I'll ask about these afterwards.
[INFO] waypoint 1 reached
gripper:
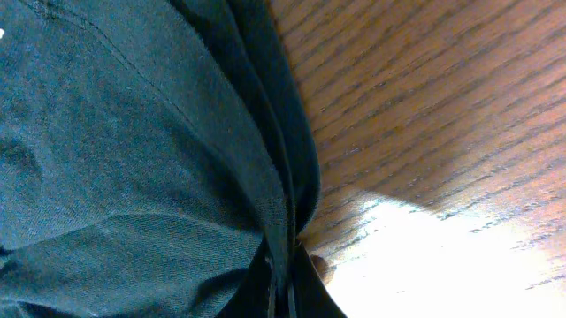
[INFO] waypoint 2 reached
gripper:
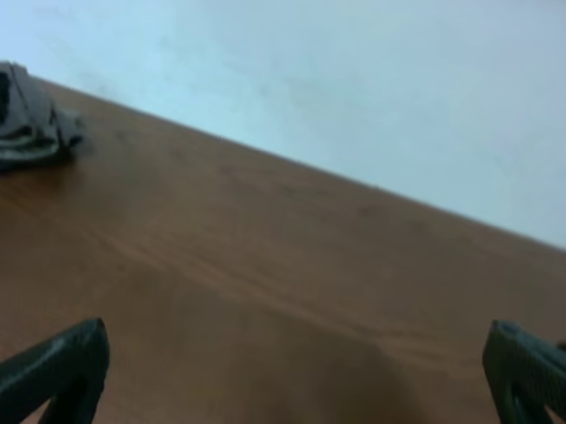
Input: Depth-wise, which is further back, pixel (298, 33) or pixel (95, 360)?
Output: Between pixel (298, 33) and pixel (95, 360), the object deeper in the scene is pixel (298, 33).
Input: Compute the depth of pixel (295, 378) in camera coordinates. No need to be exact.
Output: From the viewpoint of this photo, pixel (295, 378) is 0.36 m away.
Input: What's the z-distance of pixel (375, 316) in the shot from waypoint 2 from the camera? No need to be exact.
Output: Looking through the camera, pixel (375, 316) in the shot from waypoint 2 is about 0.45 m away.
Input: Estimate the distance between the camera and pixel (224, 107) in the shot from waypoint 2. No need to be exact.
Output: Pixel (224, 107) in the shot from waypoint 2 is at a depth of 0.70 m.
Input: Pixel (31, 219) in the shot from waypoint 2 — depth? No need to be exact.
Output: The depth at pixel (31, 219) in the shot from waypoint 2 is 0.47 m.
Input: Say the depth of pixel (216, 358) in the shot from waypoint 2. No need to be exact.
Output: From where the picture was taken, pixel (216, 358) in the shot from waypoint 2 is about 0.37 m away.
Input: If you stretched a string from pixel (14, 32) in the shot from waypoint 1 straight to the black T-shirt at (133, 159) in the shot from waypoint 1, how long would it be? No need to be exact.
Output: A straight line from pixel (14, 32) in the shot from waypoint 1 to the black T-shirt at (133, 159) in the shot from waypoint 1 would be 0.06 m long.
